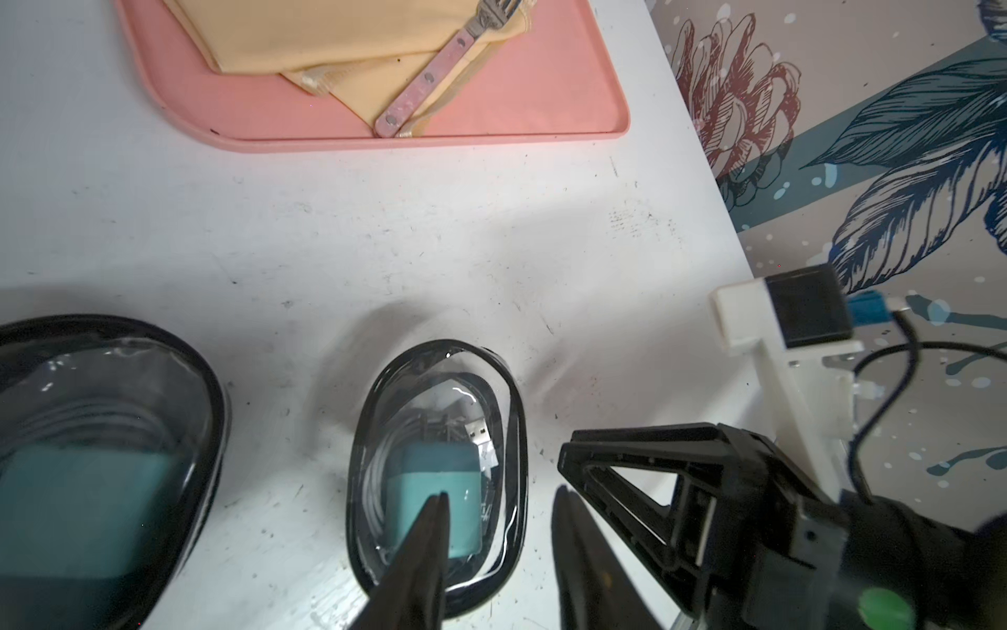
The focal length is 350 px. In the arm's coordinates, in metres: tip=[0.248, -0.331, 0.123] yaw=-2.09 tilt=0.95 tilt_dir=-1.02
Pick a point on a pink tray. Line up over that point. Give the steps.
Pink tray: at (543, 93)
Where the gripper would land: (384, 474)
Error right in the picture ≈ 0.108 m
Error up in the picture ≈ 0.290 m
Picture right, in the arm's axes = (cos(yaw), sin(yaw)) = (cos(-2.09), sin(-2.09)) = (-0.496, -0.868)
Picture up, in the arm's axes = (-sin(yaw), cos(yaw)) = (0.868, -0.496)
Move = error right × picture right + error up × picture up = 0.108 × (-0.496, -0.868) + 0.290 × (0.868, -0.496) = (0.198, -0.238) m
New position = tip + move = (0.248, -0.331) + (0.198, -0.238) = (0.446, -0.569) m
Length of the move = √(0.198² + (-0.238)²) = 0.310 m
Lined up already (within 0.02 m)? 0.310 ≥ 0.02, so no
